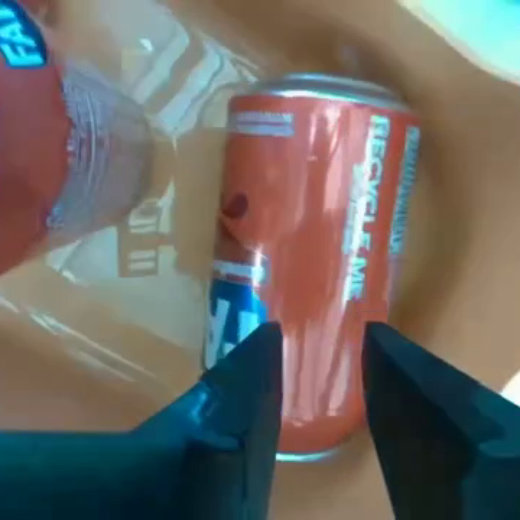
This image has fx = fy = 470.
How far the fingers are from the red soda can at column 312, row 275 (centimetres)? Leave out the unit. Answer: 2.7
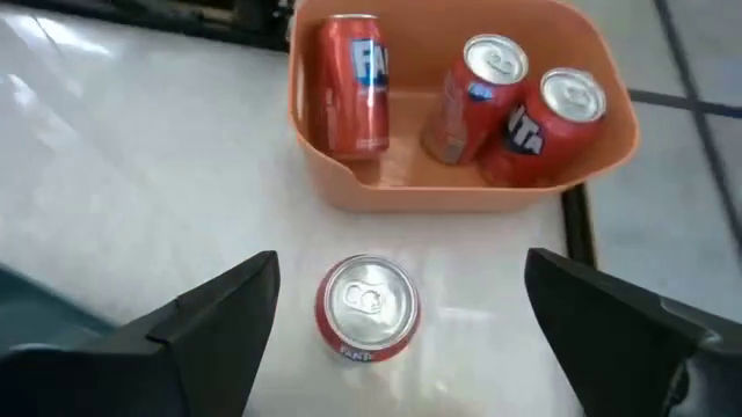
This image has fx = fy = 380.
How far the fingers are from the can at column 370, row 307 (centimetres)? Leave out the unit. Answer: 11.5
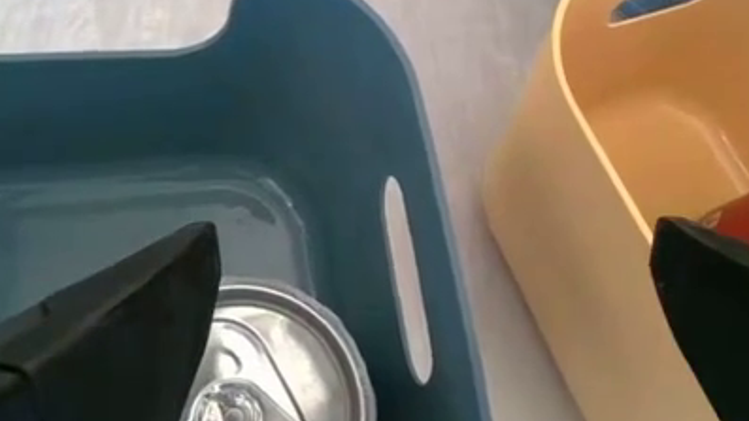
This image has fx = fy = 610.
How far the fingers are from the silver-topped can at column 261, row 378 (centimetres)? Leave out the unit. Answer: 4.9
